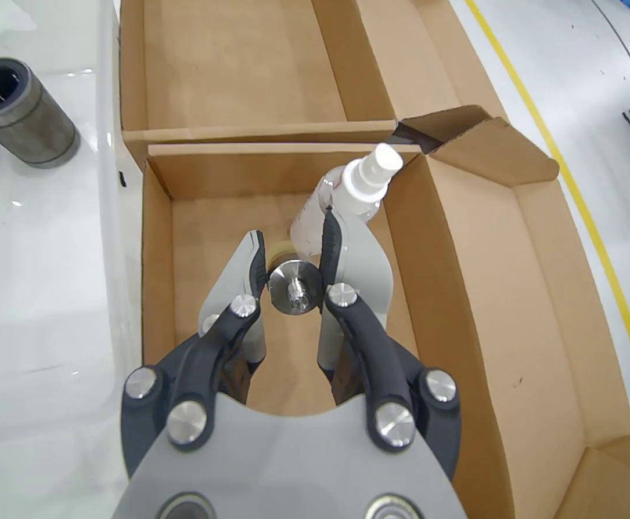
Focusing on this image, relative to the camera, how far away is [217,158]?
18.9 centimetres

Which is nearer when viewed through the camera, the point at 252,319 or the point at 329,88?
the point at 252,319

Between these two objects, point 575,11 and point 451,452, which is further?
point 575,11

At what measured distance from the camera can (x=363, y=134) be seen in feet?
0.732

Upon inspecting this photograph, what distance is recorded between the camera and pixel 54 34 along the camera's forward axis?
0.193 meters

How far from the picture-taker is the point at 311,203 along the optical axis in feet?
0.618

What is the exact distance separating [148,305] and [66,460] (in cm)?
14.3

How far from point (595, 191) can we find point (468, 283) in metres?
1.949

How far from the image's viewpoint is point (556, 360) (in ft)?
0.968

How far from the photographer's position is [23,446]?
179 mm

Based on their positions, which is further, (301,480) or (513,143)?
(513,143)

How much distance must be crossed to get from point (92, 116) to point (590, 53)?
3372mm

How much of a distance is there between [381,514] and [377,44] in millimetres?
324

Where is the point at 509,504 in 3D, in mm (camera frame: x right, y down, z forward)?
(136, 172, 195)

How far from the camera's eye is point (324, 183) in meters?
0.167

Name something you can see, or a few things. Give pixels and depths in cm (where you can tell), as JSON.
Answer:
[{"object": "white spray bottle", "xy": [348, 193], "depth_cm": 14.7}, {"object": "clear plastic tray", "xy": [28, 297]}]

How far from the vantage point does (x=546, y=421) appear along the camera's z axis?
0.816ft

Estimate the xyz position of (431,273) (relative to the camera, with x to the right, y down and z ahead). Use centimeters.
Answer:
(9.8, 1.3, 24.1)
